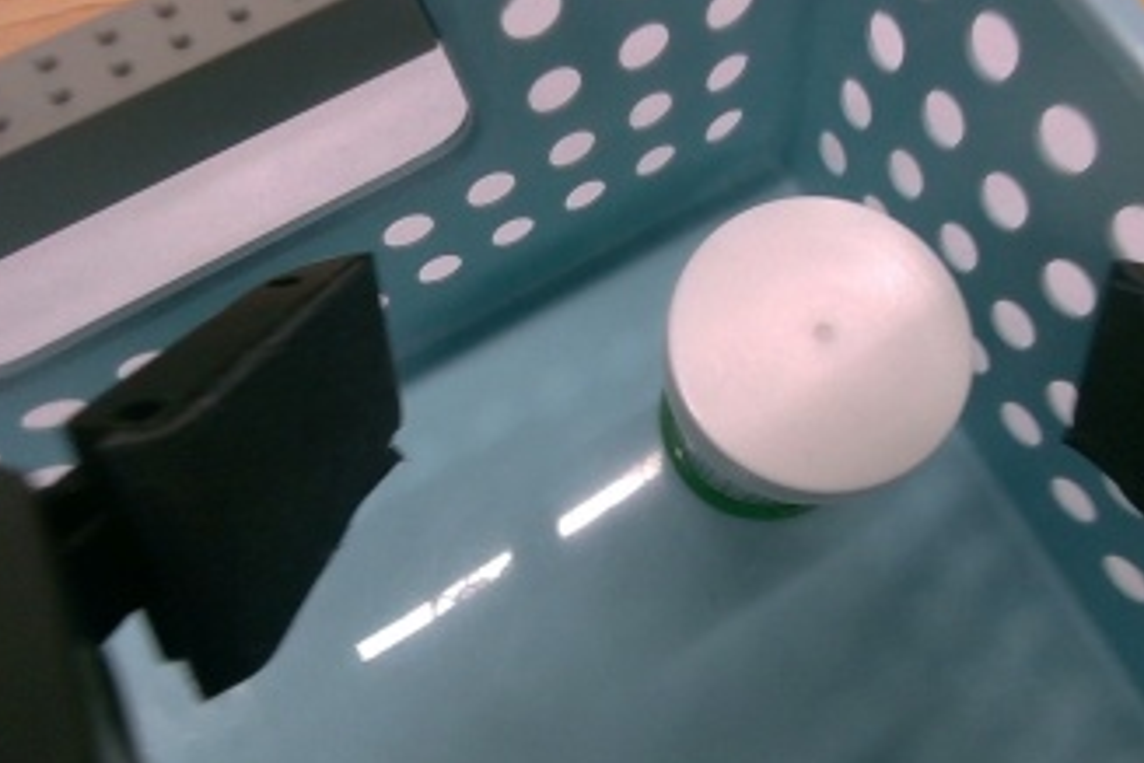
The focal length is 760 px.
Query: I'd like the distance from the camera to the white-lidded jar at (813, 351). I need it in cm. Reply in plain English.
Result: The white-lidded jar at (813, 351) appears at a camera distance of 9.8 cm.
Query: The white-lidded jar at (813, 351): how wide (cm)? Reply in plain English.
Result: The physical width of the white-lidded jar at (813, 351) comes out to 3.9 cm.
